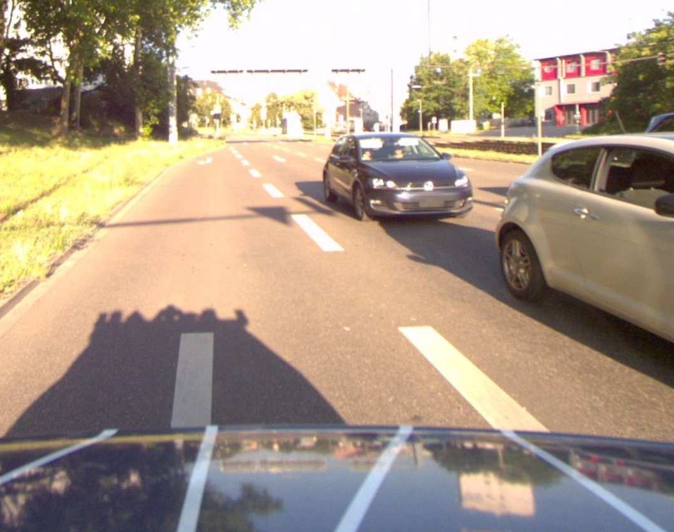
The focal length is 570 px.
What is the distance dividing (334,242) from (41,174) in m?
10.3

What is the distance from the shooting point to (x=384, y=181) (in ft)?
30.4

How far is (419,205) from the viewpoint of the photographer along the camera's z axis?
917 centimetres

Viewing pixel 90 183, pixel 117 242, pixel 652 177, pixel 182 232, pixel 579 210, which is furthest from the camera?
pixel 90 183

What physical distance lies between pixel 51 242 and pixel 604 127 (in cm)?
6519

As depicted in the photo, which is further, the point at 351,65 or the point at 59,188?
the point at 351,65

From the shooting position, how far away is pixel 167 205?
12524mm

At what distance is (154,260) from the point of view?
292 inches

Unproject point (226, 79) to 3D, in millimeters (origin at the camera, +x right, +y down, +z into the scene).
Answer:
(-8030, -13228, 39421)

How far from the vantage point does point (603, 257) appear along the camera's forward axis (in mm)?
4376

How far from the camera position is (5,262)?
21.9ft

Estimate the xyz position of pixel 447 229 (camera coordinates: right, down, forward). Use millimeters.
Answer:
(1637, -621, 9831)

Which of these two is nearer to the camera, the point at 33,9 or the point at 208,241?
the point at 208,241

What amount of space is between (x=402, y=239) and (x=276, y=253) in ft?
6.94

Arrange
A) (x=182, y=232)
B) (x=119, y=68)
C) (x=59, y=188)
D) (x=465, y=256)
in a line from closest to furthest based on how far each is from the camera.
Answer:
1. (x=465, y=256)
2. (x=182, y=232)
3. (x=59, y=188)
4. (x=119, y=68)

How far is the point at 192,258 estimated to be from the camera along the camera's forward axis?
24.5ft

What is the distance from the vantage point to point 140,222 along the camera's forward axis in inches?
406

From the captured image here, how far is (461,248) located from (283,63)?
115 feet

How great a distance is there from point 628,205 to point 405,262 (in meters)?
3.11

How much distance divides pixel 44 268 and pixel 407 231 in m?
5.57

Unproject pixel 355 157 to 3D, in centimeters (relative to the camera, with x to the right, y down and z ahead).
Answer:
(27, -190, 1033)

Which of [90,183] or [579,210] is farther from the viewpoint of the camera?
[90,183]

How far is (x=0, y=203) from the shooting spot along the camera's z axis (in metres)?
10.5
